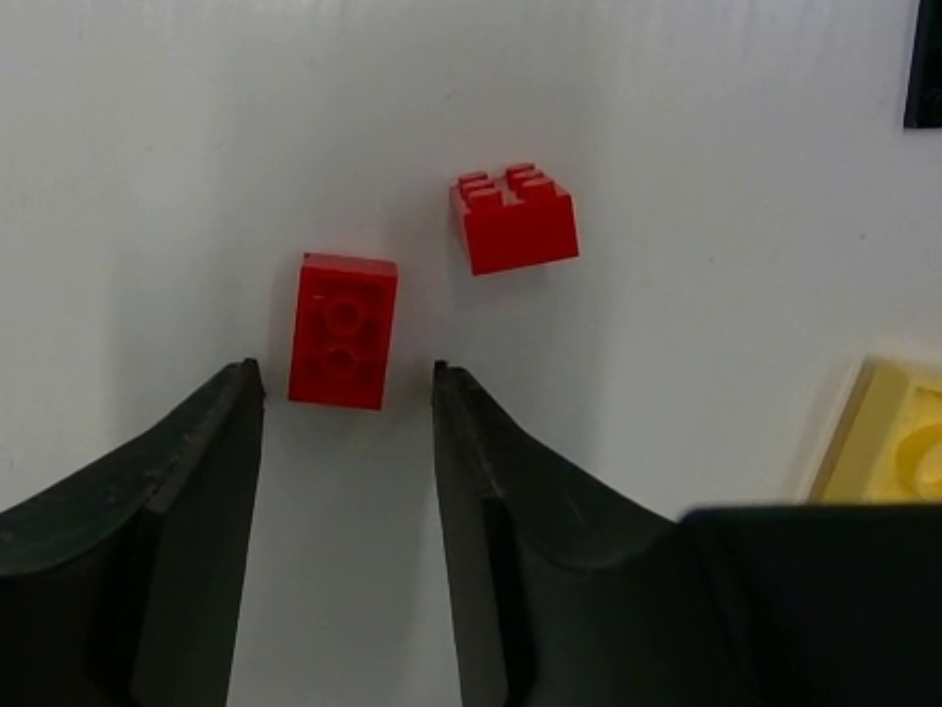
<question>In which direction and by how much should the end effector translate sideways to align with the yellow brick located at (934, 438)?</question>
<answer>9.9 cm to the right</answer>
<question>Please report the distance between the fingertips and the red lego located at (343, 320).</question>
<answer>1.6 cm</answer>
